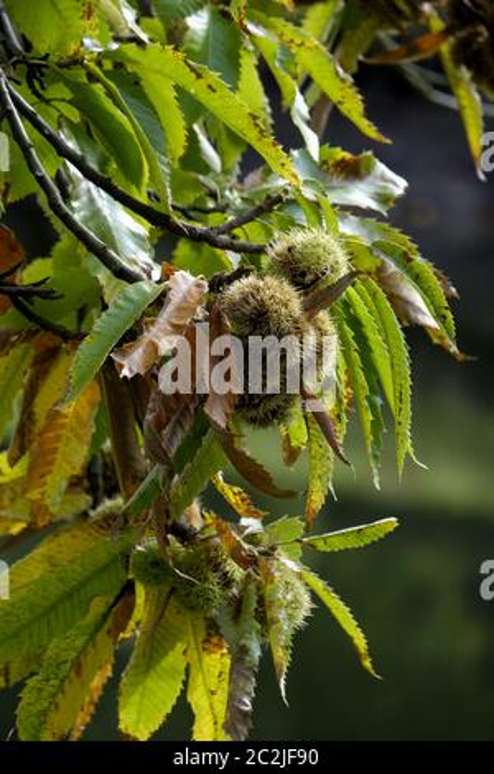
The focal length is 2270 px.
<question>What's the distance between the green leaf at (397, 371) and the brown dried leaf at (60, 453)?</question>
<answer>Straight line: 0.30 m.</answer>
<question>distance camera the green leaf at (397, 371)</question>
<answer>The depth is 1.49 m.</answer>
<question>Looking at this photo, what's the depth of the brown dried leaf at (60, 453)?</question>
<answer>The depth is 1.67 m.</answer>
